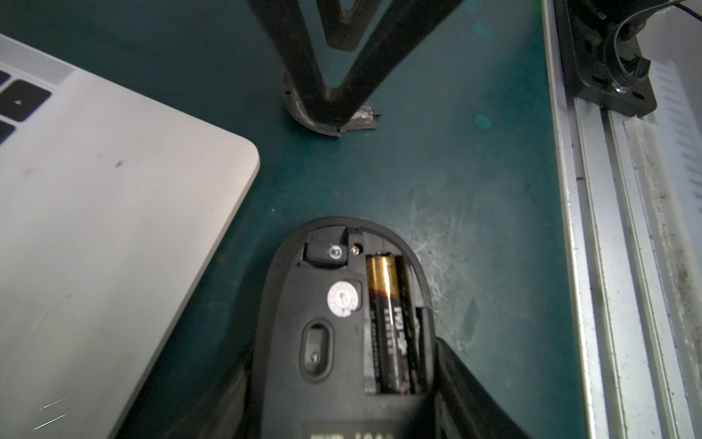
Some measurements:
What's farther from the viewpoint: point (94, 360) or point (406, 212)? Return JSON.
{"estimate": "point (406, 212)"}

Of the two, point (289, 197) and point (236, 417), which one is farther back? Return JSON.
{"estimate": "point (289, 197)"}

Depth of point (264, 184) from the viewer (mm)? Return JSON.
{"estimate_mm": 118}

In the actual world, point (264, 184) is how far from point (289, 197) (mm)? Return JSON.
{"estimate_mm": 13}

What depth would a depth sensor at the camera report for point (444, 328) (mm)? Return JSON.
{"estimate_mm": 112}

